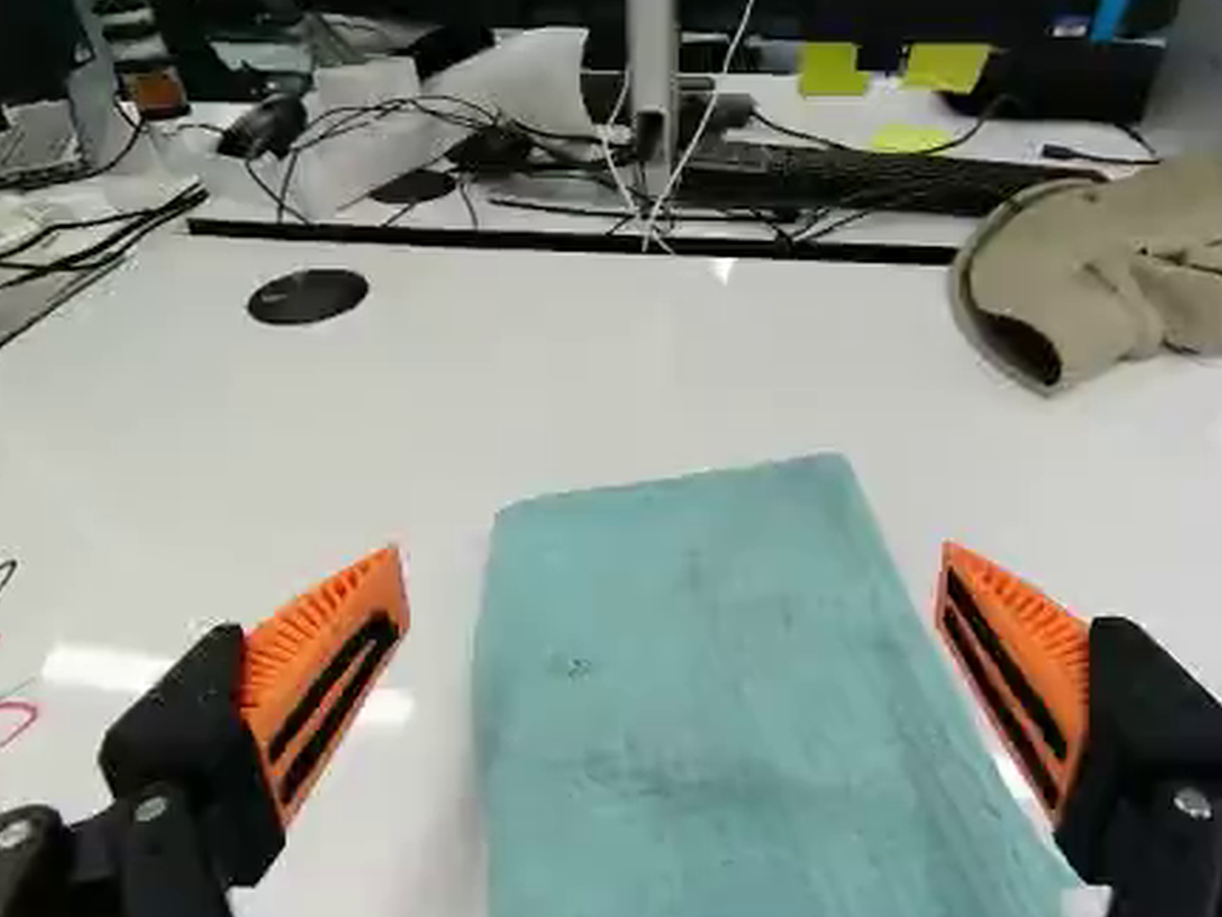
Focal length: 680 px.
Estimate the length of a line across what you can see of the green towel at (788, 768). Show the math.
True size ~ 18.3 cm
Edge pixels: (485, 784), (988, 759)
Apparent size = sqrt((988 - 485)**2 + (784 - 759)**2) = 504 px
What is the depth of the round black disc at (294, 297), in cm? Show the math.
True size ~ 9.0 cm
Edge pixels: (253, 297), (366, 297)
Apparent size = 366 - 253 = 113 px
Depth = focal length * true size / apparent size = 680 * 9.0 / 113 = 54.2 cm
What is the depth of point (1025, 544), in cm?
34.1
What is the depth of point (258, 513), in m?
0.361
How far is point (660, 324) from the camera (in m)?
0.506
